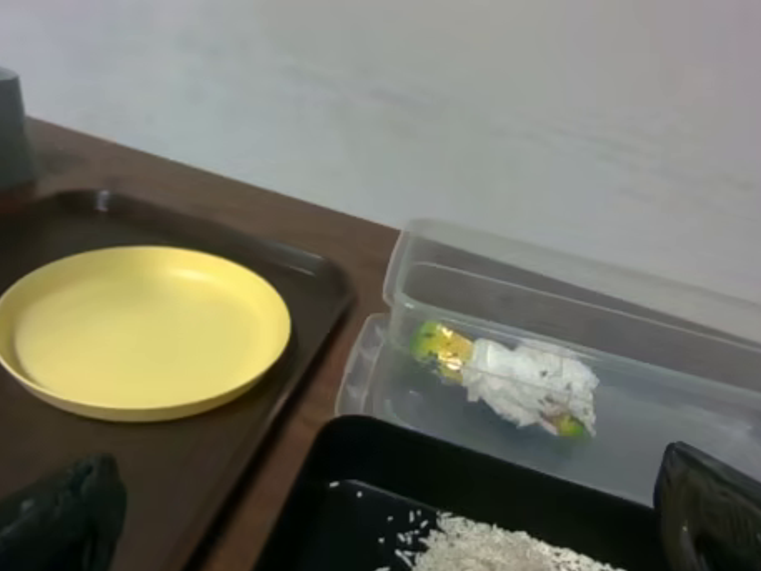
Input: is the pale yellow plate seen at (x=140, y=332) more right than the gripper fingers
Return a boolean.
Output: false
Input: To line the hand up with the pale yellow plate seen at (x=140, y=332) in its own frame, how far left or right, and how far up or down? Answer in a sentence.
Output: It's 6.5in to the left and 4.1in down.
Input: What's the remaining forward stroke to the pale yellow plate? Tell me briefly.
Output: Estimated 10.1in.
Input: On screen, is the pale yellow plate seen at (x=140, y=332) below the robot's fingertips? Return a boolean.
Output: False.
